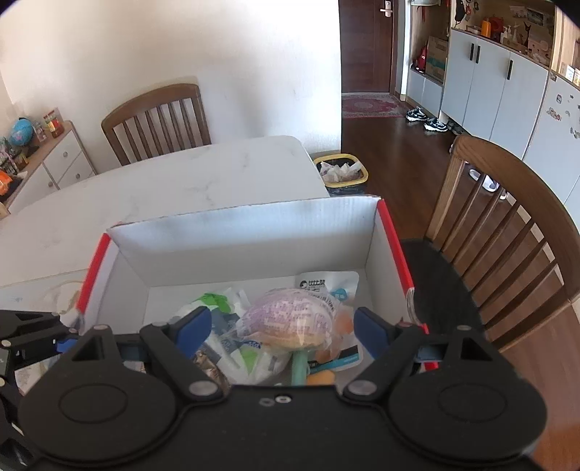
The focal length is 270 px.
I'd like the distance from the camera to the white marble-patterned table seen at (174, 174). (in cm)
47.9 centimetres
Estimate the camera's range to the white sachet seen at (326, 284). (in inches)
10.7 inches
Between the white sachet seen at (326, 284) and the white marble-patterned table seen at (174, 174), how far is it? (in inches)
14.8 inches
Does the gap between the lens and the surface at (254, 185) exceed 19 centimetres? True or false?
true
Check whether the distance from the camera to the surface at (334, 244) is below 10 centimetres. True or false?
false
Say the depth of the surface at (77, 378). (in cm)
4.4 centimetres
